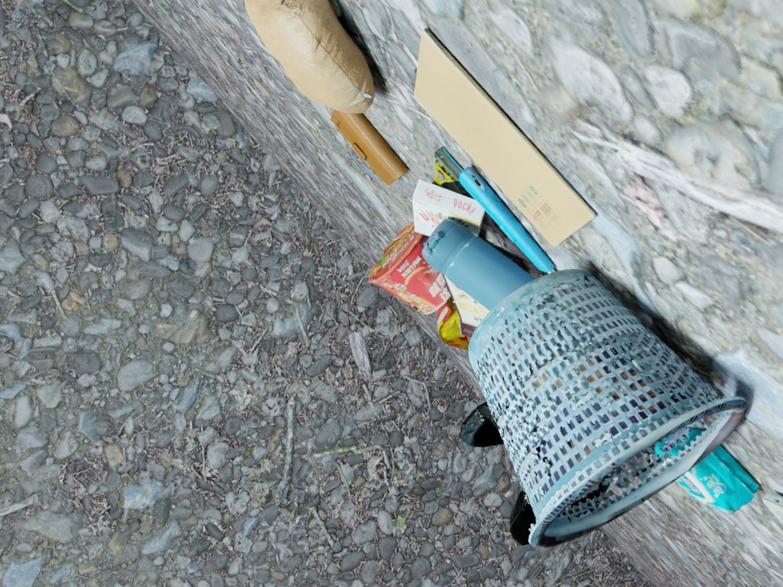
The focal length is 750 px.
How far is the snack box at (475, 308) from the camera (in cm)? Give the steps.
Edge pixels: (439, 333), (515, 261)
True size across the view ≈ 13.7 cm
Size in pixels = √((515 - 439)² + (333 - 261)²) = 105 px
Distance from the camera = focal length × true size / size in pixels = 750 × 13.7 / 105 = 97.9 cm
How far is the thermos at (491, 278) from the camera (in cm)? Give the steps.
Edge pixels: (437, 226), (524, 293)
True size across the view ≈ 12.7 cm
Size in pixels = √((524 - 437)² + (293 - 226)²) = 110 px
Distance from the camera = focal length × true size / size in pixels = 750 × 12.7 / 110 = 86.6 cm
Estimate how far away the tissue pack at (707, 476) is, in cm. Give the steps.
Edge pixels: (667, 436), (740, 508)
True size across the view ≈ 11.8 cm
Size in pixels = √((740 - 667)² + (508 - 436)²) = 103 px
Distance from the camera = focal length × true size / size in pixels = 750 × 11.8 / 103 = 85.9 cm
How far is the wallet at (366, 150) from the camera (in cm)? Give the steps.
Edge pixels: (336, 110), (395, 180)
True size across the view ≈ 13.2 cm
Size in pixels = √((395 - 336)² + (180 - 110)²) = 92 px
Distance from the camera = focal length × true size / size in pixels = 750 × 13.2 / 92 = 107.6 cm
